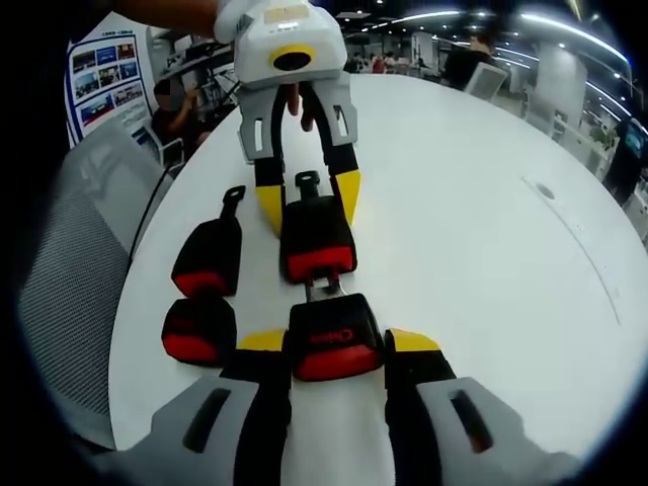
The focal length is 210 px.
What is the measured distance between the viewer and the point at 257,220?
8.21 inches

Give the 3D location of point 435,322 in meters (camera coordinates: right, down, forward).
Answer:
(0.071, 0.055, 0.124)

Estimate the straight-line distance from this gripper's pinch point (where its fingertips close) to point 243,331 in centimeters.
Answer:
6.5

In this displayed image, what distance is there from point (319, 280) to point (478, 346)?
0.12 meters

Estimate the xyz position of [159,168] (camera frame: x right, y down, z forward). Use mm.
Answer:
(-318, -133, 290)

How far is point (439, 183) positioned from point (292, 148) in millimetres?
230

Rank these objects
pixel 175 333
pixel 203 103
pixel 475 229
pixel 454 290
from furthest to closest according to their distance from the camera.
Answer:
1. pixel 203 103
2. pixel 475 229
3. pixel 454 290
4. pixel 175 333

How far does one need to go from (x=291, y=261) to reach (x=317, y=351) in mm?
64

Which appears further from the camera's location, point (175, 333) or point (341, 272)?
point (341, 272)

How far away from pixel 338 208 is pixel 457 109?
642 mm

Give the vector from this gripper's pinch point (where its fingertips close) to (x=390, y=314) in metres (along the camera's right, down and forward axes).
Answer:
(0.036, -0.012, 0.007)

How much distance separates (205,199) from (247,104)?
6.54 inches

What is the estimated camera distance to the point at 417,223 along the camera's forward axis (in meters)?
0.19

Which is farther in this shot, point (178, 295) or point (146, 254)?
point (146, 254)

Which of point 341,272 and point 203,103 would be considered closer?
point 341,272

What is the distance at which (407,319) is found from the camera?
12.9 cm

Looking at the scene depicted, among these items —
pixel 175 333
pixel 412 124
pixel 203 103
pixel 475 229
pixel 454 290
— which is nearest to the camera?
pixel 175 333

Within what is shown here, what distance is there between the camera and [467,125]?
39.0 cm

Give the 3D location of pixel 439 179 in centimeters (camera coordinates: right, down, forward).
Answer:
(13.4, -7.3, 23.0)

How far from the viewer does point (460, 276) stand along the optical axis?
143mm

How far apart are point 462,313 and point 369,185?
0.16 metres

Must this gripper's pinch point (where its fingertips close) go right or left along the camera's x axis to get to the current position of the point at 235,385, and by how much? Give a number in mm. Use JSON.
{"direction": "left", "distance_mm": 36}

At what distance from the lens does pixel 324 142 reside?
0.17 m

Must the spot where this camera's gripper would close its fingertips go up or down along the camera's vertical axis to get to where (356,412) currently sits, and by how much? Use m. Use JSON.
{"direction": "down", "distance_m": 0.037}

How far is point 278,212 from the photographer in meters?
0.17

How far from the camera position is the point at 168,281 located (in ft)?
0.54

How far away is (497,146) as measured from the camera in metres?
0.31
